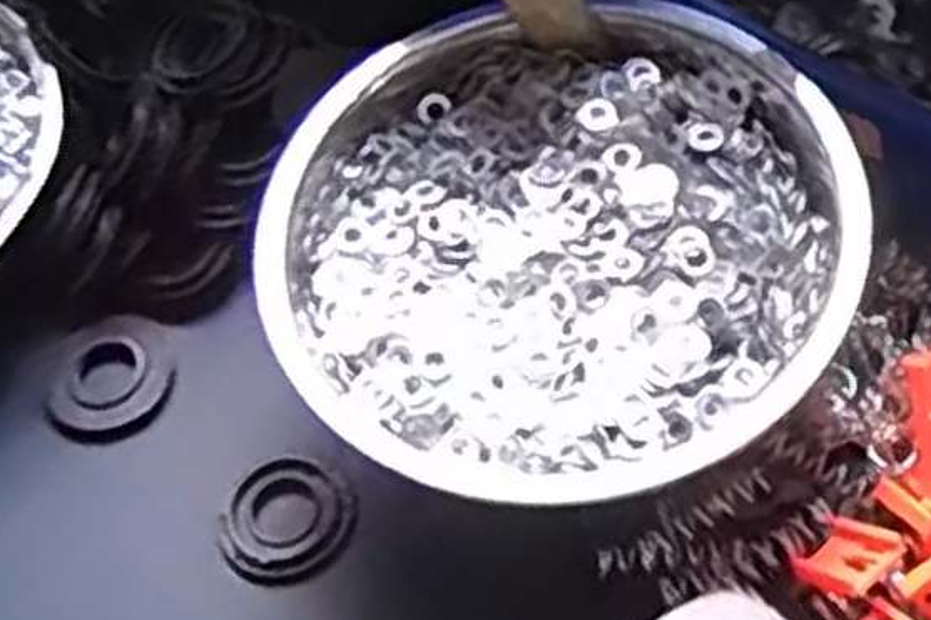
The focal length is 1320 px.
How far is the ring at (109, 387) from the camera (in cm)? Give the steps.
Opposite edges: (49, 382), (175, 382)
Actual size ≈ 4.5 cm
Size in the image = 175 - 49 = 126 px
Depth = focal length · actual size / size in the image = 1320 · 4.5 / 126 = 47.1 cm
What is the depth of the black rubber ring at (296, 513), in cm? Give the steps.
Opposite edges: (218, 520), (357, 520)
Actual size ≈ 4.6 cm
Size in the image = 357 - 218 = 139 px
Depth = focal length · actual size / size in the image = 1320 · 4.6 / 139 = 43.7 cm
